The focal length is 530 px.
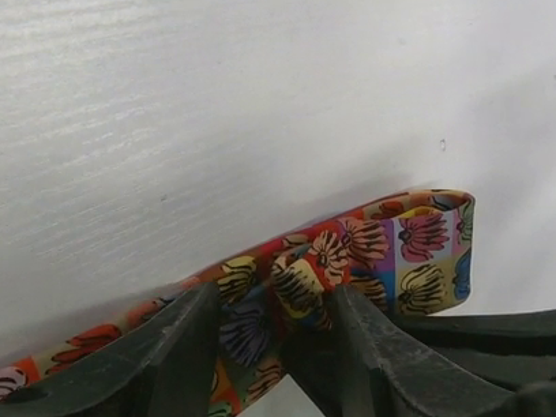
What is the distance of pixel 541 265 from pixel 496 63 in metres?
0.115

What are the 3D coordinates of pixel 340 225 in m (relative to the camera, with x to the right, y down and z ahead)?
(0.020, 0.006, 0.170)

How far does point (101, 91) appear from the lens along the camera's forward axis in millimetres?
129

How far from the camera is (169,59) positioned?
0.138 metres

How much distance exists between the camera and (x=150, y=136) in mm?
137

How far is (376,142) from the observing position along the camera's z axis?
0.187 meters

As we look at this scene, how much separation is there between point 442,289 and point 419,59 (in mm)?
83

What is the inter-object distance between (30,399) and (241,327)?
0.089 metres

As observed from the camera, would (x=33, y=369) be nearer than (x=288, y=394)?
Yes

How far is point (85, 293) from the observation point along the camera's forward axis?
0.434 feet

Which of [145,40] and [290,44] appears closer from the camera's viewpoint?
[145,40]

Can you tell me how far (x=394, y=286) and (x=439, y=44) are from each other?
95 mm

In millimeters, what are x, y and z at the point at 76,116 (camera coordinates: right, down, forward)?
(-46, -21, 126)

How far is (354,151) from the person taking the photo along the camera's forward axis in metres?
0.182

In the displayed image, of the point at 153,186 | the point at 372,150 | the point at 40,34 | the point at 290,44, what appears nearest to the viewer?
the point at 40,34

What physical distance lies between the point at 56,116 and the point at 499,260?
0.673 ft

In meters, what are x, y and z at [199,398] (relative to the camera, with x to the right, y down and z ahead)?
(-0.019, 0.047, 0.131)

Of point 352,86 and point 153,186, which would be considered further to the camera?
point 352,86

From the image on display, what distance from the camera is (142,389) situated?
9.7 centimetres

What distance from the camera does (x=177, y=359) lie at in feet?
0.366

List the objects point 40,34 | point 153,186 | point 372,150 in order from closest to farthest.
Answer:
point 40,34 → point 153,186 → point 372,150

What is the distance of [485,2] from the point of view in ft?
0.698

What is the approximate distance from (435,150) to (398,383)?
0.139m
